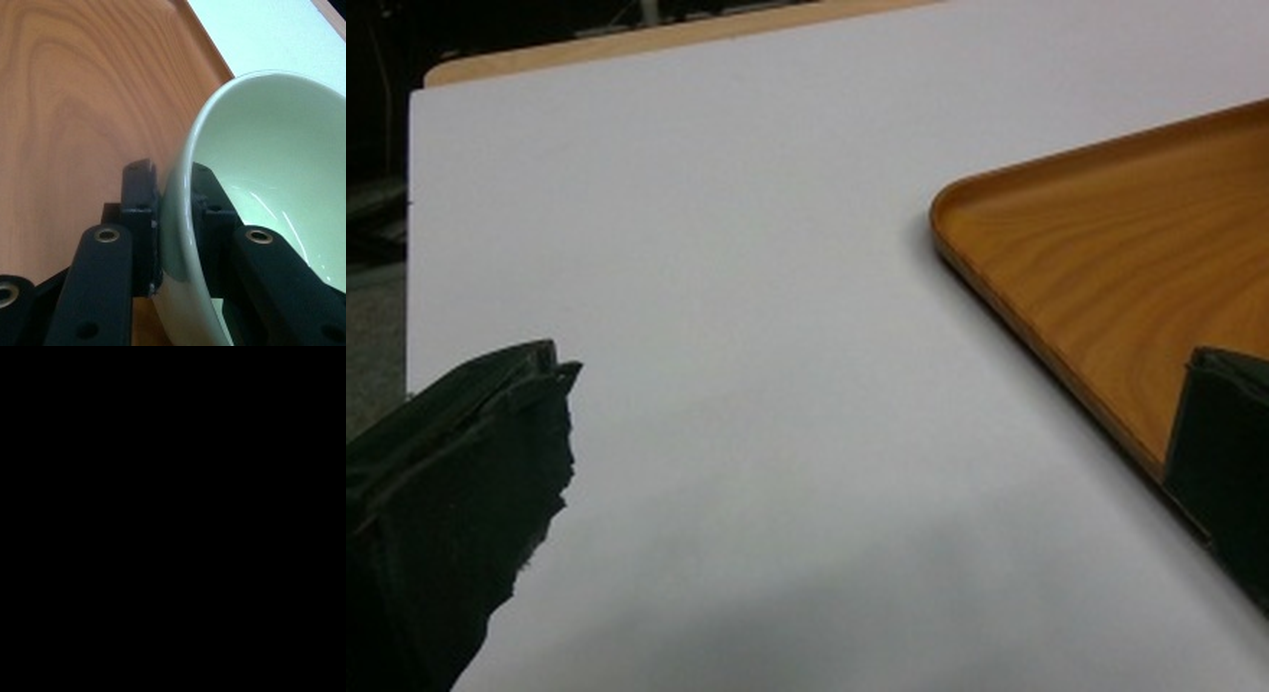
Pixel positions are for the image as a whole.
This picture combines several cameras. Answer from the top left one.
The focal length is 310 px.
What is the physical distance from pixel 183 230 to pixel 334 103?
0.097 meters

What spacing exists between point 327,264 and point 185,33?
0.710ft

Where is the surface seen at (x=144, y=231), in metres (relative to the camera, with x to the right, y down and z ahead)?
(-0.007, 0.014, 0.077)

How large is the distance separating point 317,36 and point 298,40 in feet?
0.139

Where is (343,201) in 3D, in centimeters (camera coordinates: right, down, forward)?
(8.1, 1.3, 16.0)

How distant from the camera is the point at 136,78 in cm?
23.1

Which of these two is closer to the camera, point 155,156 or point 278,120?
point 278,120

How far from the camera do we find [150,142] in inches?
8.18

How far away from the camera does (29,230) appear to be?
148 mm

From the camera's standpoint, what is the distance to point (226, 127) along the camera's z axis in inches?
5.81

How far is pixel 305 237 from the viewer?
0.179m

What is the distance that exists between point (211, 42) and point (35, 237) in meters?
0.218

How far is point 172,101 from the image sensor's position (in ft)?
0.771

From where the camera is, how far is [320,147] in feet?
0.515

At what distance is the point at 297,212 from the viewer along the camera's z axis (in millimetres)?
178

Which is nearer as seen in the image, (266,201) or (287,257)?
(287,257)

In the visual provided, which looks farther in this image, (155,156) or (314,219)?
(155,156)

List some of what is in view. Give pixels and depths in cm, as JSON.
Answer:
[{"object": "bowl", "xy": [317, 195], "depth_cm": 17.1}]
